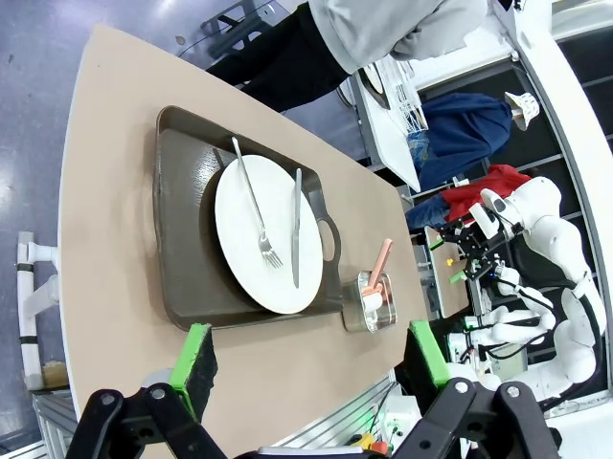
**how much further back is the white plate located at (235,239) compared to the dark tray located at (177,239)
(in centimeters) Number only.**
6.7

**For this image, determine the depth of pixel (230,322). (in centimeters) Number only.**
42.2

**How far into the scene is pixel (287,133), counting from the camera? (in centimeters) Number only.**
70.5

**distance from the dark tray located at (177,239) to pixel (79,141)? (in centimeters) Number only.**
16.7

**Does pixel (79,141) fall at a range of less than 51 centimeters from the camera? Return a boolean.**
true

